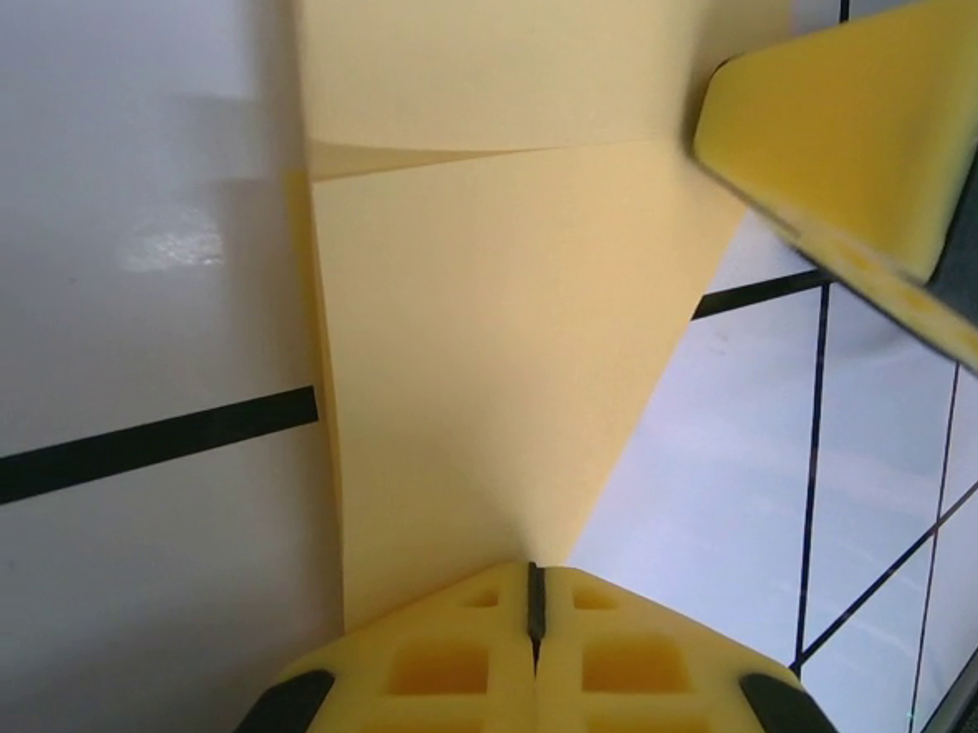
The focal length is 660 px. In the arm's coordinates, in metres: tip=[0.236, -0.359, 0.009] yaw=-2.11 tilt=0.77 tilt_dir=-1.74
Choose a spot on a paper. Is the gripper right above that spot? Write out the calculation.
Paper: at (457, 55)
Spot straight below the gripper: (519, 589)
Error right in the picture ≈ -0.010 m
Error up in the picture ≈ 0.072 m
Picture right, in the arm's axes = (cos(yaw), sin(yaw)) = (cos(-2.11), sin(-2.11)) = (-0.513, -0.858)
Picture up, in the arm's axes = (-sin(yaw), cos(yaw)) = (0.858, -0.513)
Move = error right · picture right + error up · picture up = -0.010 · (-0.513, -0.858) + 0.072 · (0.858, -0.513) = (0.067, -0.028) m
Target = tip + move = (0.236, -0.359) + (0.067, -0.028) = (0.303, -0.387) m
Distance to move = √(0.067² + (-0.028)²) = 0.073 m
Lined up (within 0.02 m)? 0.073 ≥ 0.02, so no
